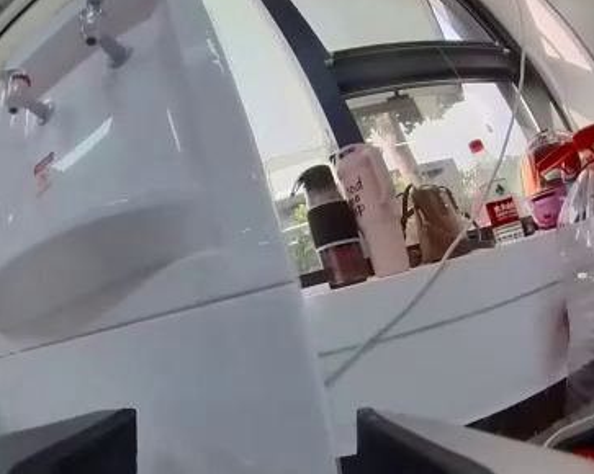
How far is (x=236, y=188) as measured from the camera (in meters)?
0.119

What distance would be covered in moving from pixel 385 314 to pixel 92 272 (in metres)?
0.385

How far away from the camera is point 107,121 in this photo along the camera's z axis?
16.9cm

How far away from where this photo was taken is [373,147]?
1.586 ft

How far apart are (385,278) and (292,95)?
0.692 m

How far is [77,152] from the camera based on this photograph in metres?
0.166

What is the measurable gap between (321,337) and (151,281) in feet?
1.089

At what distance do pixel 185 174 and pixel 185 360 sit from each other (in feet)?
0.341

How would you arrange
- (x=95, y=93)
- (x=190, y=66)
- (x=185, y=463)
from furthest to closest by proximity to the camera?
(x=95, y=93), (x=190, y=66), (x=185, y=463)

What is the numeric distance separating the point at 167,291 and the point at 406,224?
1.831ft

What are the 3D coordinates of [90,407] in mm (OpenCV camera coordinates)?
(-127, 104, 96)

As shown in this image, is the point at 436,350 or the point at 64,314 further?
the point at 436,350

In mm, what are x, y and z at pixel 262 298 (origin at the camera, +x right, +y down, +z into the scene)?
(-15, 27, 109)

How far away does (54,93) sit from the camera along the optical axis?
0.191 metres

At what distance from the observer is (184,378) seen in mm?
102

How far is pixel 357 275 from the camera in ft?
1.599

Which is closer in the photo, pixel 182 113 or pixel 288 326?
pixel 288 326

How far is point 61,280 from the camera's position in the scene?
97 millimetres

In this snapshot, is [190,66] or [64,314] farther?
[190,66]

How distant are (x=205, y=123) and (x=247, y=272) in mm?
87

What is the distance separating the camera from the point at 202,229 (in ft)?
0.370

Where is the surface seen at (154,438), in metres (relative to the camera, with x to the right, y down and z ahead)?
(-0.078, 0.115, 0.096)

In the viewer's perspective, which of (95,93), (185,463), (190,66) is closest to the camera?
(185,463)
